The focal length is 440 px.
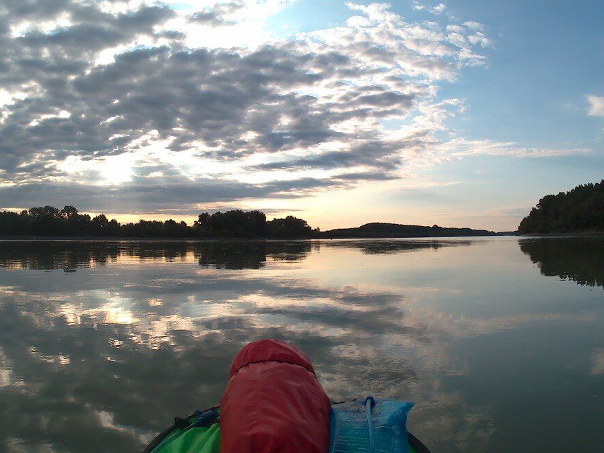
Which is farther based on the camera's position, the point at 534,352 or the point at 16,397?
the point at 534,352

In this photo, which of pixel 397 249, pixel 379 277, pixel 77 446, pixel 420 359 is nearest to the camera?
pixel 77 446

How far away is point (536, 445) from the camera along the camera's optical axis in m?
3.53

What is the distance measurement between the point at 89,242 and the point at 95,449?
6478 cm

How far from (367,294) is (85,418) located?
25.8 ft

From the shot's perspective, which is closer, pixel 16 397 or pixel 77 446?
pixel 77 446

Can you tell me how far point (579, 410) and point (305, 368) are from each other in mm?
2690

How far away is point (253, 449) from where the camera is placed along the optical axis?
2.55 meters

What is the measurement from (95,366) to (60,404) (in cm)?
121

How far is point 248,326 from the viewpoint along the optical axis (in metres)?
7.89

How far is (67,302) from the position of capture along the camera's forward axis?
33.6ft

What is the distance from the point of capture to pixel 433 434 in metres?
3.78

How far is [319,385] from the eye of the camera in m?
3.49

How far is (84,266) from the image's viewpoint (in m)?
19.3

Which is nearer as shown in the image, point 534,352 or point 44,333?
point 534,352

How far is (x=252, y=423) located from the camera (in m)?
2.72

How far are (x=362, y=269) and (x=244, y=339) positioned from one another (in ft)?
37.9

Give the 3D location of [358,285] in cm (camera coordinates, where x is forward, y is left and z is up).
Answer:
(1297, -165, -173)

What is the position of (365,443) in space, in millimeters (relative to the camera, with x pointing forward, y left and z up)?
(2892, -414, -1403)

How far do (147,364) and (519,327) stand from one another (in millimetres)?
5771

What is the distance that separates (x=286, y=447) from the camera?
2.55 m

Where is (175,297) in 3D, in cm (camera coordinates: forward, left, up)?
(1093, 307, -172)

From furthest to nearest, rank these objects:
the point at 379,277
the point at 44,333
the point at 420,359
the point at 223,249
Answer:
the point at 223,249
the point at 379,277
the point at 44,333
the point at 420,359
